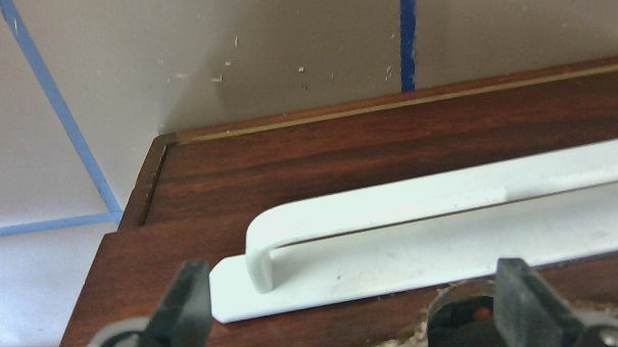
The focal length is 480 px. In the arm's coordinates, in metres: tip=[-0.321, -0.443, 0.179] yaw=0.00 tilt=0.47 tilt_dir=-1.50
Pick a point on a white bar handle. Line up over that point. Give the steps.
White bar handle: at (579, 167)
Where the gripper would land: (329, 28)
Error right in the image: about 0.081 m
Error up in the image: about 0.017 m (as if seen from straight overhead; perspective puts the point's pixel below the landing spot)
Image right, in the arm's axes = (cos(yaw), sin(yaw)) = (cos(0.00), sin(0.00)) = (1.000, 0.000)
Image up, in the arm's axes = (-sin(yaw), cos(yaw)) = (0.000, 1.000)
Move = error right * image right + error up * image up = 0.081 * (1.000, 0.000) + 0.017 * (0.000, 1.000) = (0.081, 0.017) m
New position = tip + move = (-0.321, -0.443) + (0.081, 0.017) = (-0.240, -0.426) m
Length of the move = sqrt(0.081^2 + 0.017^2) = 0.083 m
Lined up already (within 0.02 m)? 0.083 >= 0.02, so no
